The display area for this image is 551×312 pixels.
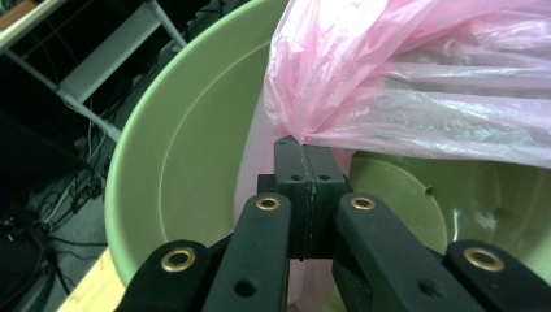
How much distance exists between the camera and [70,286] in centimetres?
123.3

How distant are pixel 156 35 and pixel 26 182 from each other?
120.8cm

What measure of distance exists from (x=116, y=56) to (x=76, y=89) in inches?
11.78

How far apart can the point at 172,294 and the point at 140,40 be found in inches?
80.69

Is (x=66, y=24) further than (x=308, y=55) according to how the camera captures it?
Yes

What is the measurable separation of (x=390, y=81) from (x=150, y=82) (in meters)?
2.064

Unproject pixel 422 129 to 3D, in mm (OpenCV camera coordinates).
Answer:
(58, -11, 111)

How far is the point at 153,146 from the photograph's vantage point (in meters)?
0.184

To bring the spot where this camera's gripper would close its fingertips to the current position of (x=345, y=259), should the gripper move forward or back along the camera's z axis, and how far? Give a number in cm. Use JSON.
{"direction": "back", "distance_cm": 3.9}

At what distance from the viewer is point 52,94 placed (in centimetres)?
150.8

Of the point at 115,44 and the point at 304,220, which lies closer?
the point at 304,220

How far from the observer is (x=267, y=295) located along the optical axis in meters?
0.048

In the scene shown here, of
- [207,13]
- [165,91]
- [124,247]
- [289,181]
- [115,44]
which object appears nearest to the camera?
[289,181]

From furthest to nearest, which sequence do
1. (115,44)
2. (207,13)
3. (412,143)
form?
(207,13), (115,44), (412,143)

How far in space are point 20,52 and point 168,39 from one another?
2.928 ft

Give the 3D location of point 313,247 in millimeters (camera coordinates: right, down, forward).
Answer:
(12, 28, 86)

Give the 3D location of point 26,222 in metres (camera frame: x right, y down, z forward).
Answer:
(-1.264, 0.340, 1.422)

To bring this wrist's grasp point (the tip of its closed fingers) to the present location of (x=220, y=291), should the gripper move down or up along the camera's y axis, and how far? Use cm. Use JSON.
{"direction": "down", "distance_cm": 1.6}

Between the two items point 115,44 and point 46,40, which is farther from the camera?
point 115,44

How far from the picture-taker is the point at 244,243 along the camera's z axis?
61 mm

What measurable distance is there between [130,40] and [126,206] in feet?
6.294

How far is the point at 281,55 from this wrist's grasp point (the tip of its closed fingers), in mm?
61

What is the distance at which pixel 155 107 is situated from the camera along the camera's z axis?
188 millimetres

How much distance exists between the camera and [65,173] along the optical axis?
4.890 ft

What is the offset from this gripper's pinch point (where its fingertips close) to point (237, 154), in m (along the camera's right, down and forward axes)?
(-0.040, -0.009, 0.116)

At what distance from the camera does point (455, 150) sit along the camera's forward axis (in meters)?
0.103

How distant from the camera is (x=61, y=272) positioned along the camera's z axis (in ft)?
4.259
